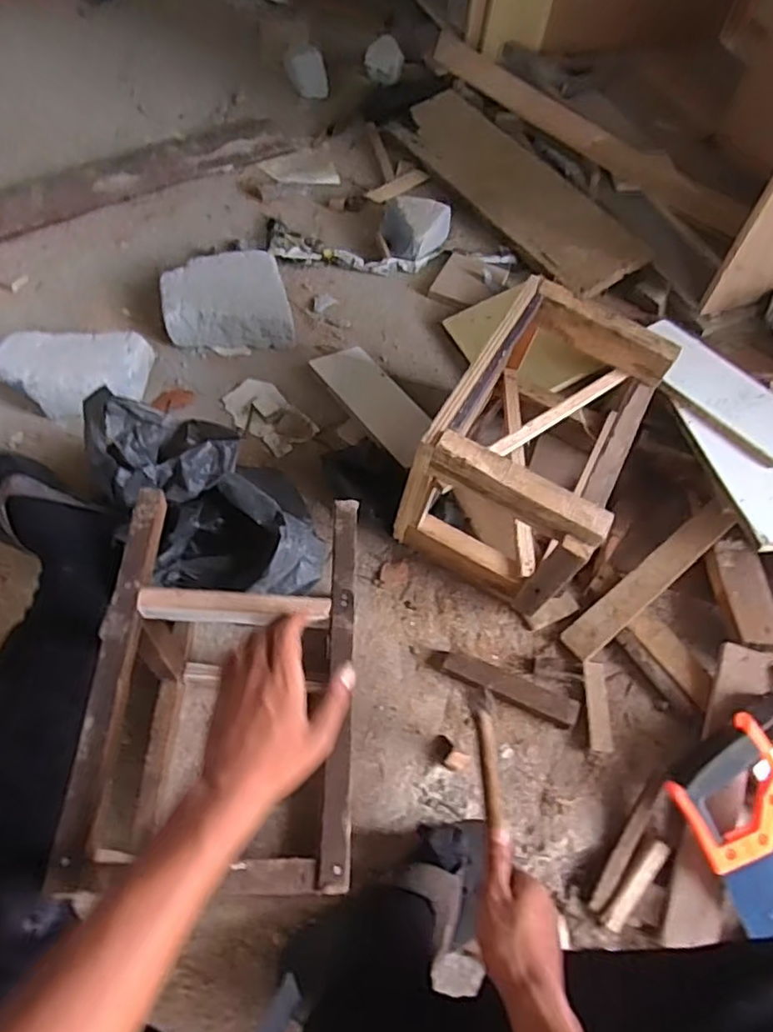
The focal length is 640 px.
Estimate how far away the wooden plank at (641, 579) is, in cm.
85.8
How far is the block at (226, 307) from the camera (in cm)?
108.3
